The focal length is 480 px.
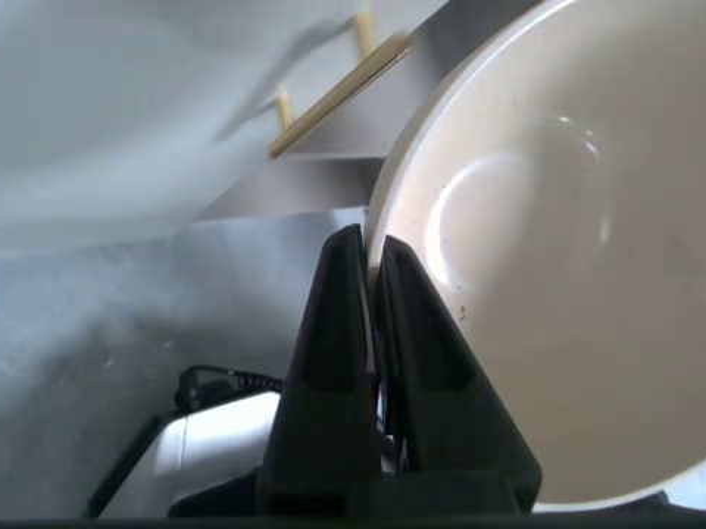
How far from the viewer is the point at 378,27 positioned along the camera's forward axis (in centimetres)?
24.6

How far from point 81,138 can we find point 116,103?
5.1 centimetres

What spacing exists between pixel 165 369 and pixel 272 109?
622mm

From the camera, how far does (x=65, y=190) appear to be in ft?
1.21

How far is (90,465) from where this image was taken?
0.73 metres

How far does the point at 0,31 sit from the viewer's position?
0.17 m

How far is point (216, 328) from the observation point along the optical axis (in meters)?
0.86

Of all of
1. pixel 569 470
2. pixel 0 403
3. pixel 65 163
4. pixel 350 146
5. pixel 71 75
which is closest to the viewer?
pixel 569 470

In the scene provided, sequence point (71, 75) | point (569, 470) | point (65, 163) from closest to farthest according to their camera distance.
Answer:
point (569, 470) < point (71, 75) < point (65, 163)

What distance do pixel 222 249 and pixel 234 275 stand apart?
0.177 feet

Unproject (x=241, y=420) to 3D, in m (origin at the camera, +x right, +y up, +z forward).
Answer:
(-0.146, -0.203, 0.616)

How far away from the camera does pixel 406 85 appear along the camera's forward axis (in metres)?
0.64

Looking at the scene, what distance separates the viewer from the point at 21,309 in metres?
0.70

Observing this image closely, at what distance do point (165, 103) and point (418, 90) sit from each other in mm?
452

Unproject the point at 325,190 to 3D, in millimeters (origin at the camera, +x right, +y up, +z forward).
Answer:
(-52, 135, 875)

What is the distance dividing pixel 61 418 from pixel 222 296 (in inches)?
12.56

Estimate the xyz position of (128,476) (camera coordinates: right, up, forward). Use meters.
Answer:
(-0.267, -0.253, 0.555)

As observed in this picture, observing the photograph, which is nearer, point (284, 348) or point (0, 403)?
point (0, 403)

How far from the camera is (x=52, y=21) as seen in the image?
0.17m

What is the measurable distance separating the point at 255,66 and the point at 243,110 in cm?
6.1

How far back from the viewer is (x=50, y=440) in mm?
700

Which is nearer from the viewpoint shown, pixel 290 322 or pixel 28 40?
pixel 28 40

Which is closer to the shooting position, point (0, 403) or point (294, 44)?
point (294, 44)
